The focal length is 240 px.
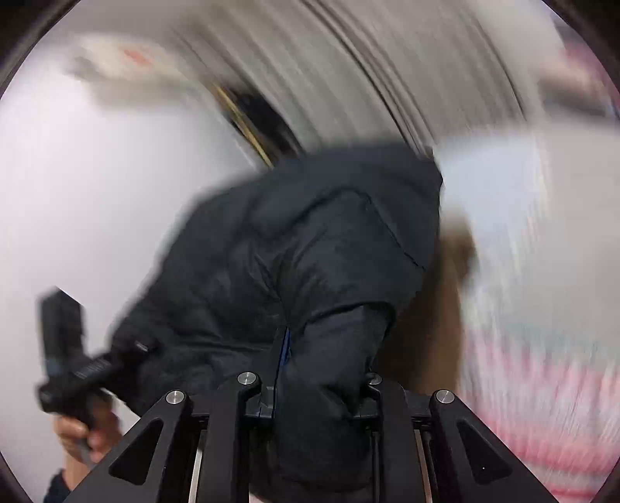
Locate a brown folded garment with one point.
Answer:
(453, 279)

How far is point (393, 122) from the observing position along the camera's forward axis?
4.733ft

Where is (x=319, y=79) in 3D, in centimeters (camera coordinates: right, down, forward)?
(8.2, -144.7, 138.4)

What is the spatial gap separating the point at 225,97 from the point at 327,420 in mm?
2534

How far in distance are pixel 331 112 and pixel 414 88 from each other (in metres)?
0.682

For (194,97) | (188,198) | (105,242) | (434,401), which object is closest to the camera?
(434,401)

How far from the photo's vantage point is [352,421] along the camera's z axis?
0.064 meters

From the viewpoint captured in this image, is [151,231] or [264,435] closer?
[264,435]

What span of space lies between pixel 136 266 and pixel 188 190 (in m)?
0.640

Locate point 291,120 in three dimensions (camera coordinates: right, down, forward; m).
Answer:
(-0.131, -1.177, 1.612)

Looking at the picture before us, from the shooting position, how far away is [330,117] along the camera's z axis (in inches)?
60.27

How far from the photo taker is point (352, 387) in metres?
0.072

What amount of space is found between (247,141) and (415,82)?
1.521 m

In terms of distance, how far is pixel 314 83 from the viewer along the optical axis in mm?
1407

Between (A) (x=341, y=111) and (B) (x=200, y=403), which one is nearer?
(B) (x=200, y=403)

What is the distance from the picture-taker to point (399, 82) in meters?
1.257

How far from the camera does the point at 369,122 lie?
1.489m

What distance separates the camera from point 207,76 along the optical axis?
1623mm
